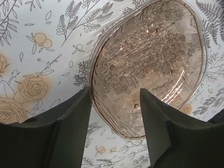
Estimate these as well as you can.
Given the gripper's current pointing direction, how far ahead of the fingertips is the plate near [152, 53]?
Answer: around 5.7 centimeters
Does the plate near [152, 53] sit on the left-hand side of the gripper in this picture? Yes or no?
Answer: no
